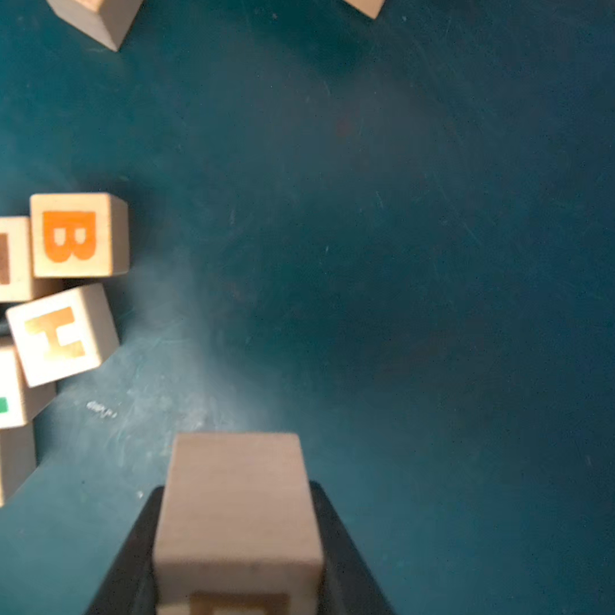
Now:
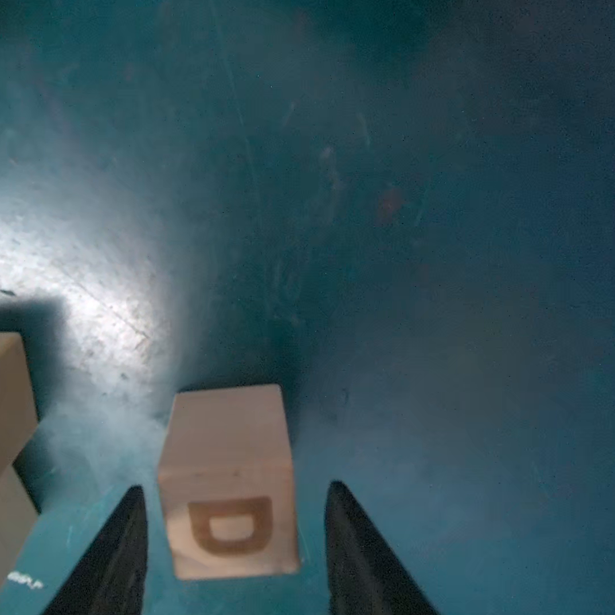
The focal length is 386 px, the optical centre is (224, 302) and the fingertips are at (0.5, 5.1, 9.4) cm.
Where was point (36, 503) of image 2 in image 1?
[119, 335]
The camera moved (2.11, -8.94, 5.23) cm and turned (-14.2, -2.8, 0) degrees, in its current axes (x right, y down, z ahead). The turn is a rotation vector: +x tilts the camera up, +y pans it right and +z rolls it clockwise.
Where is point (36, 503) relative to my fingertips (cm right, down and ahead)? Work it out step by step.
In image 1: (119, 335)
Lens distortion: small
Without the rotation = (119, 335) rotated by (14.2, 2.8, 0) degrees = (138, 239)
Parallax in y = 239 - 503 = -264 px
Pixels from centre = 239 - 302 = -63 px
Depth = (focal length * move down - pixels from centre * move ahead) / parallax = (386 * (-8.94) - (-63) * 5.23) / (-264) = (-3450.84 - (-329.49)) / (-264) = -3121.35 / (-264) = 11.8 cm
Right of the camera ~ -5.7 cm
Down from the camera ~ 5.8 cm
From the fingertips = (right, down, depth) - fingertips = (-5.7, 5.8, 11.8) - (0.5, 5.1, 9.4) = (-6.2, 0.7, 2.4) cm
Between the fingers? no
